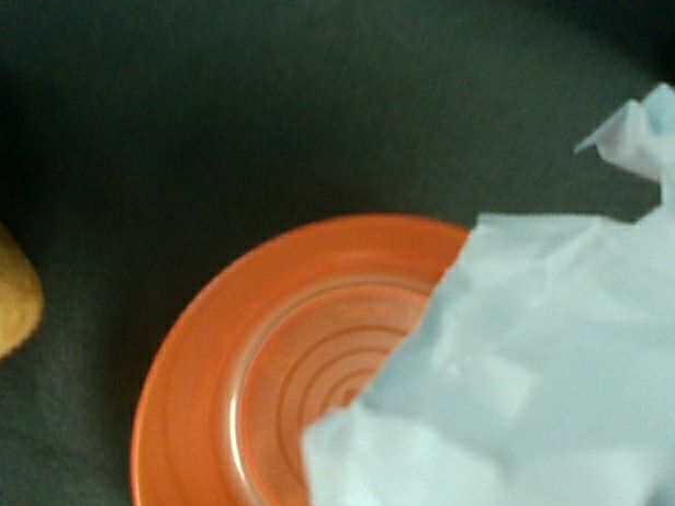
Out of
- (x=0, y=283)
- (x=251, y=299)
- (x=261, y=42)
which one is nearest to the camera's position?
(x=0, y=283)

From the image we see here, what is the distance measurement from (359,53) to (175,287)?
9.2cm

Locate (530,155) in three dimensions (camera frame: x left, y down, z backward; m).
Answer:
(-0.059, -0.030, -0.206)

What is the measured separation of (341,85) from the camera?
8.13 inches

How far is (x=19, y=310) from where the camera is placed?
6.24 inches

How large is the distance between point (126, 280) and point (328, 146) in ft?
0.248

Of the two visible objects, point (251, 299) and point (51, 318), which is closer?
point (251, 299)

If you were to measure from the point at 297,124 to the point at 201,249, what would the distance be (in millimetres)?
49

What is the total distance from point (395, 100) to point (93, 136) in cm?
9.4

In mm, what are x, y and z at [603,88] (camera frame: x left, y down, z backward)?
(-81, -50, -205)

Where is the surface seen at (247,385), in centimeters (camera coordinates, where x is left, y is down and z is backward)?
(2.7, 4.0, -20.0)

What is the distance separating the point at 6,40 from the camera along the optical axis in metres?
0.207

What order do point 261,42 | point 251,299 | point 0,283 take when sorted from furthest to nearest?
point 261,42
point 251,299
point 0,283

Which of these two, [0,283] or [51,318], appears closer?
[0,283]

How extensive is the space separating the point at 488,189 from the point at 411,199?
0.95 inches

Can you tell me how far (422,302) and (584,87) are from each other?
3.24 inches

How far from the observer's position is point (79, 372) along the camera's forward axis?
0.687 ft

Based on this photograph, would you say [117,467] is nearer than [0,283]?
No

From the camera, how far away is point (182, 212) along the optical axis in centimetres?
20.8

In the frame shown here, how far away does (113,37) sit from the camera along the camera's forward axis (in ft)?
0.679

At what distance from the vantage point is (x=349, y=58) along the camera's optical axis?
0.677ft

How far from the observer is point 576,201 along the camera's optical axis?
0.206 m

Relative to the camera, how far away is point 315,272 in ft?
0.627
